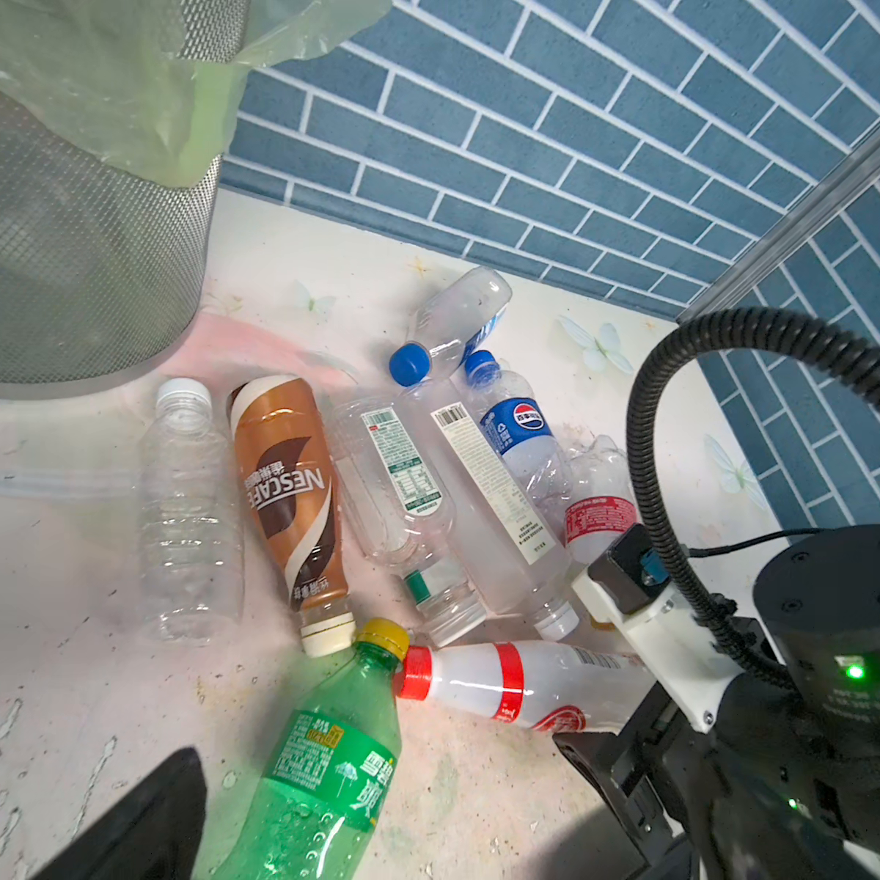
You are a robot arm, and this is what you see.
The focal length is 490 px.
[request] Is the list [the green bottle near <313, 814>, the red label near <514, 676>] already sorted by image x from smallest to largest, with x growing rightward?
[reply] yes
[request] Suppose a tracker confused the two and placed the red label near <514, 676> at the brown bottle near <274, 416>'s location. In the image, is its error toward the right or left?
[reply] left
[request] If the rule is 'grab the blue label near <514, 419> unless it is closer to the camera than the green bottle near <313, 814>', should the blue label near <514, 419> be grabbed?
[reply] yes
[request] Which direction, left or right, would the blue label near <514, 419> travel in this view if relocated farther from the gripper on the same side?
[reply] right
[request] Which direction of camera yaw, right or left, would take the brown bottle near <274, 416> farther from the middle of the image?
[reply] right
[request] Does moving the blue label near <514, 419> leftward, as the camera sees it, eat into the gap between it and the green bottle near <313, 814>?
[reply] yes
